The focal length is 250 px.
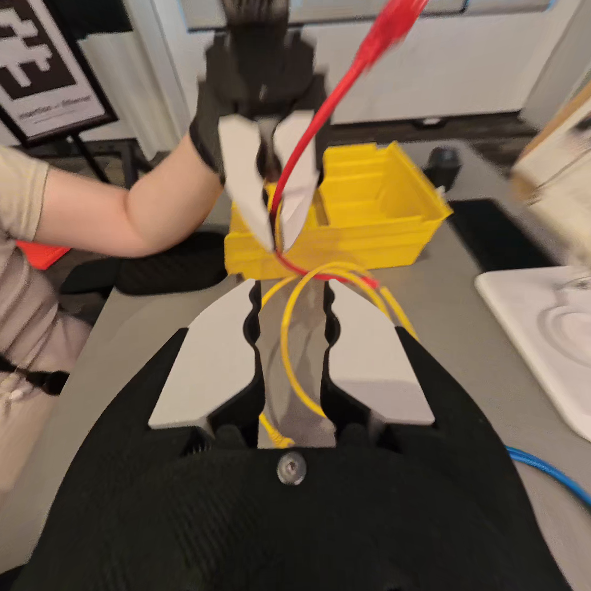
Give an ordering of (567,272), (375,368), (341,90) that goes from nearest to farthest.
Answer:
(375,368)
(341,90)
(567,272)

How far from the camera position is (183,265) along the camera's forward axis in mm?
391

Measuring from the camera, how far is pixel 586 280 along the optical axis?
1.061 feet

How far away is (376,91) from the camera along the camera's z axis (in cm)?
235.1

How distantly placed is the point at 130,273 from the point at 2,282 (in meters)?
0.138

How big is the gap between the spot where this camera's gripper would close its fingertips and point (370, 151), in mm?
403

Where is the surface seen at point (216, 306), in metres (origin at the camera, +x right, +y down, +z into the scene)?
(-0.034, 0.005, 0.105)

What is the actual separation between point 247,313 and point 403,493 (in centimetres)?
7.4

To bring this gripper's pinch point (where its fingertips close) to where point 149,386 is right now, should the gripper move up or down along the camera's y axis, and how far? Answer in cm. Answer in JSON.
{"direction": "down", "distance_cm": 3.3}

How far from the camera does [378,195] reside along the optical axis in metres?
0.493

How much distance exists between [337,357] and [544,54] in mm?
3777

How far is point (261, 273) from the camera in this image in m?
0.373

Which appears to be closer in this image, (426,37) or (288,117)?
(288,117)

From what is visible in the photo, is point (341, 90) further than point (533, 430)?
No

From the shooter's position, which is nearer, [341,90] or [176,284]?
[341,90]

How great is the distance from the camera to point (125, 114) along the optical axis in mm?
2096

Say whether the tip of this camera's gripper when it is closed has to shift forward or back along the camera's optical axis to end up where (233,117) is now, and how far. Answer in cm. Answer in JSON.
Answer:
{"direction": "forward", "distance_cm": 2.0}

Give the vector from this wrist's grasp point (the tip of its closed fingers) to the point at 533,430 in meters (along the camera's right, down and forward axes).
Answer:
(0.241, 0.143, 0.105)

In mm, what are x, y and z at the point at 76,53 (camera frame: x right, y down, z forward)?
(-544, -601, 617)

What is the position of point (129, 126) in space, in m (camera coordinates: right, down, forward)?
(-1.588, -1.614, 2.371)

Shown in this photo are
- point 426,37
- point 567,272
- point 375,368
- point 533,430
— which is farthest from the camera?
point 426,37

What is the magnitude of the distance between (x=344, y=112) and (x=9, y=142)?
3.052 m

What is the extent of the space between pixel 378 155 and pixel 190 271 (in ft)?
1.249

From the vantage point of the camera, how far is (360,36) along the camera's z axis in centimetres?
205.9

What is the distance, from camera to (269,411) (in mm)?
272

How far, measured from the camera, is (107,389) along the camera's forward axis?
297mm

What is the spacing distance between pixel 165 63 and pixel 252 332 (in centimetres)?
284.3
